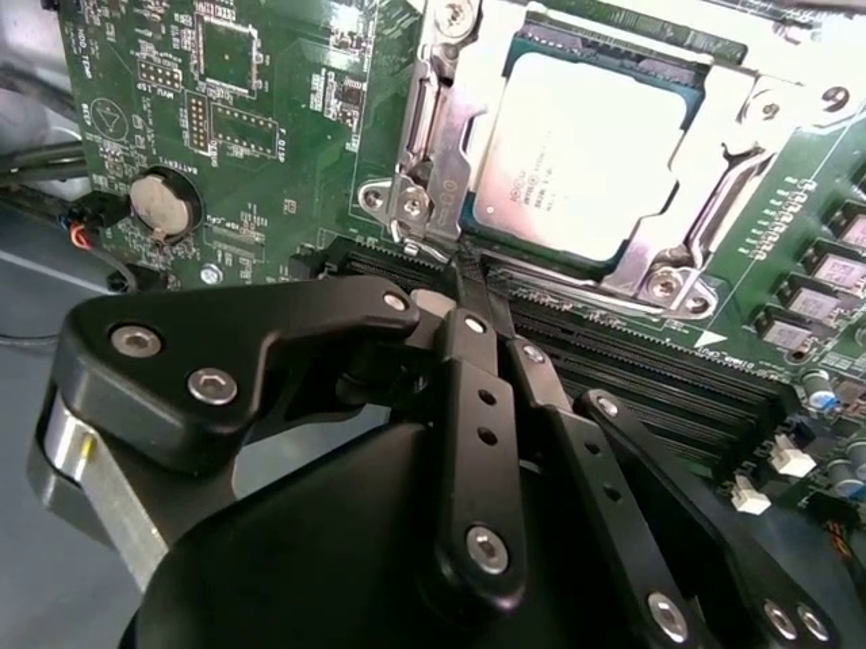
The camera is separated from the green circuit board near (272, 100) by 6 inches.
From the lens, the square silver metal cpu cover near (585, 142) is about 5 inches away.
